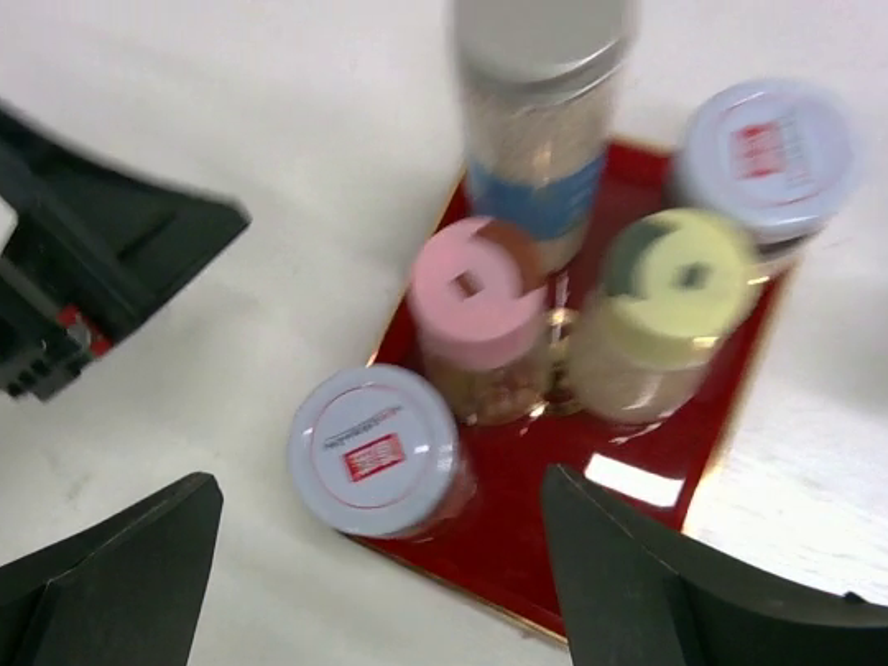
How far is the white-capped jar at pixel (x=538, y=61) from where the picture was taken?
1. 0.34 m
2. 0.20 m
2. 0.20 m
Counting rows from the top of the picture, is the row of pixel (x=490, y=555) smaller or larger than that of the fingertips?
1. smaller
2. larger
2. larger
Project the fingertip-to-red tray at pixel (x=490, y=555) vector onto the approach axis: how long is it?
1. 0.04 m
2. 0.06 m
2. 0.06 m
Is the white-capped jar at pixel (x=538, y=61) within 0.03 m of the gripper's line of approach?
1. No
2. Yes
1. No
